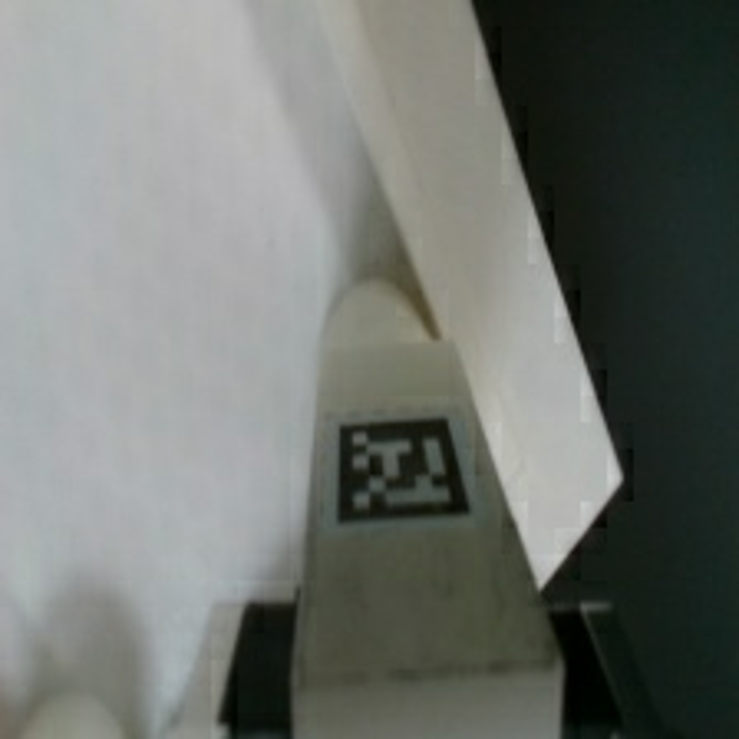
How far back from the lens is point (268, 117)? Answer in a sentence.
Its depth is about 13.3 centimeters.
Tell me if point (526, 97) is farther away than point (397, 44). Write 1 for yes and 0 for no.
1
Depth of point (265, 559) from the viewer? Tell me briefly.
15.3 centimeters from the camera.
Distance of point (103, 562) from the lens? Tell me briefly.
Estimated at 14.8 centimeters.
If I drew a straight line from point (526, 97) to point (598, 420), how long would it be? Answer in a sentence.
That's roughly 5.3 centimeters.
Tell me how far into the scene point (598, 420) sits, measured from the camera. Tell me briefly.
Looks like 13.2 centimeters.
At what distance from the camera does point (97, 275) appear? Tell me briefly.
About 13.5 centimeters.
